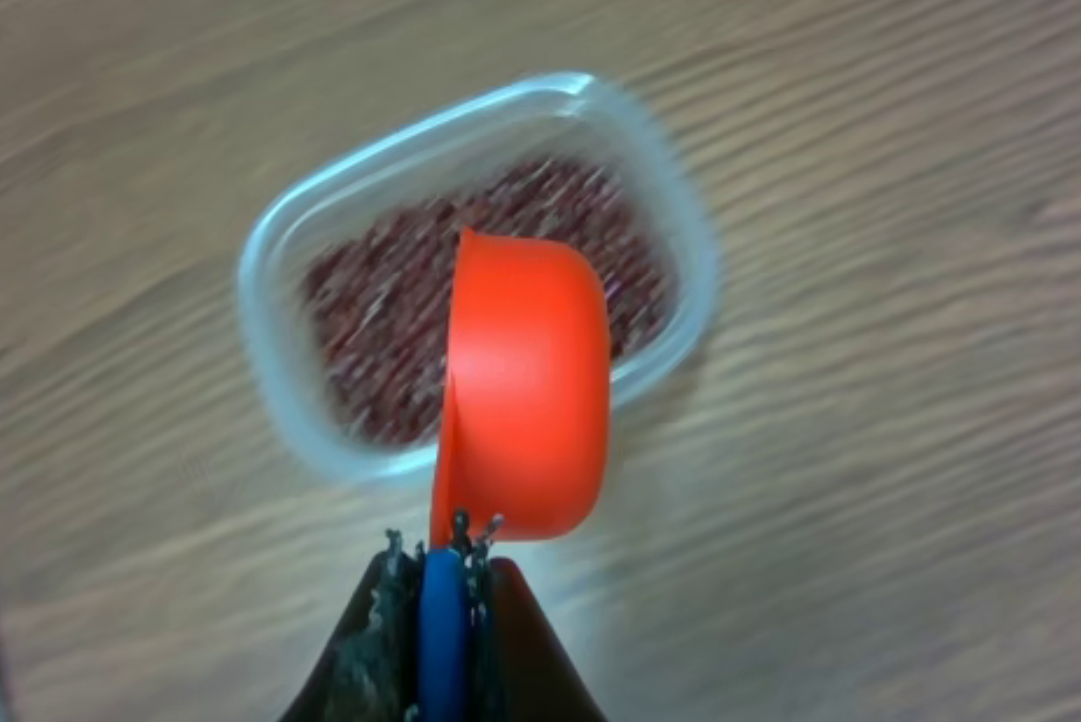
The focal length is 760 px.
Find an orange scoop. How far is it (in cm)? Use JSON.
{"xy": [524, 445], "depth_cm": 11.0}
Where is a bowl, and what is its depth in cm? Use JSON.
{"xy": [563, 113], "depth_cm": 27.9}
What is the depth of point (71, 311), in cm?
36.5
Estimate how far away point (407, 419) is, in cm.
27.8
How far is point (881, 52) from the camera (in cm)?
32.8
